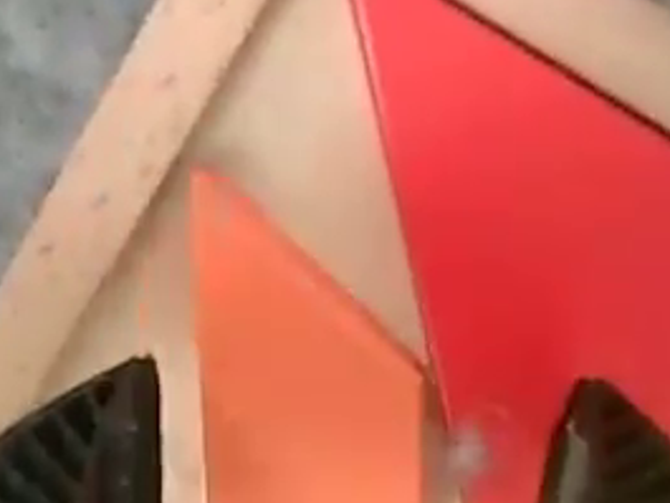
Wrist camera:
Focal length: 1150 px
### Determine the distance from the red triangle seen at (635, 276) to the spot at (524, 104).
About 1 in.

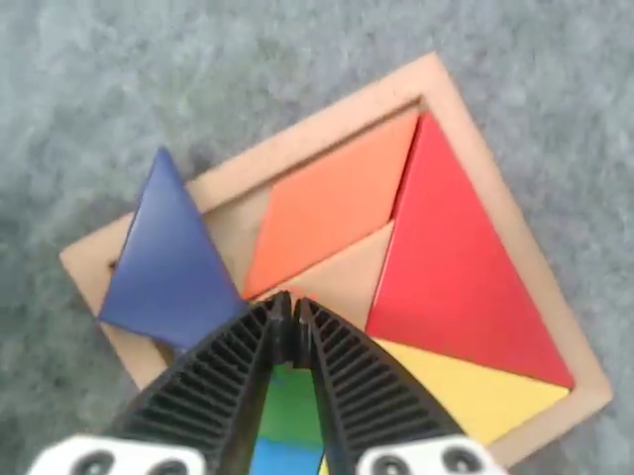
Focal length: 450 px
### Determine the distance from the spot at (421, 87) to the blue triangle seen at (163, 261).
About 3 in.

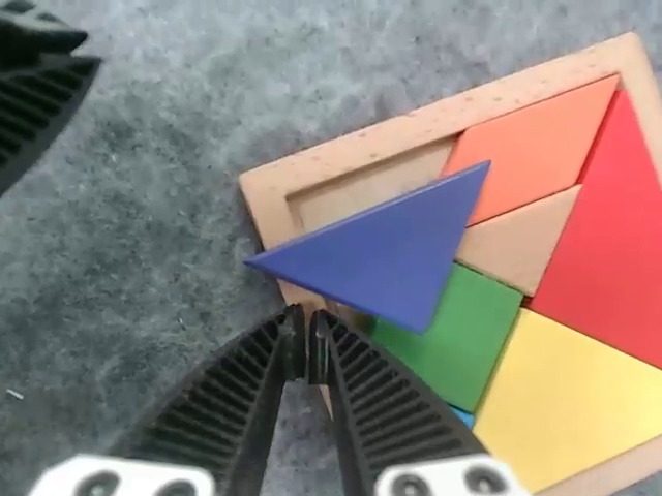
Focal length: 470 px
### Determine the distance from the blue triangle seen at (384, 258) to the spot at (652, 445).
About 4 in.

